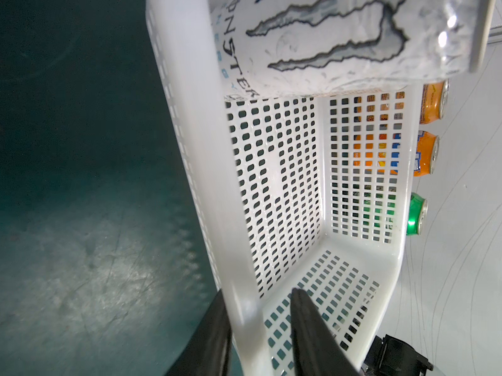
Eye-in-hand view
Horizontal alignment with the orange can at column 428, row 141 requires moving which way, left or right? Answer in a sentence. The orange can at column 428, row 141 lies to the gripper's right.
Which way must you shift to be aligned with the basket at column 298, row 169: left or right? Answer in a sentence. Relative to the end effector, the basket at column 298, row 169 falls on the right.
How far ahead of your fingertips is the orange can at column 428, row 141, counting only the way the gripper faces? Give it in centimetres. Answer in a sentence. The approach-axis offset between the TCP and the orange can at column 428, row 141 is 22.1 cm.
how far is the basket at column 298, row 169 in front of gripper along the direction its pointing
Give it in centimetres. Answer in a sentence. In the pointing direction, the distance still to close between the jaws and the basket at column 298, row 169 is 16.8 cm.
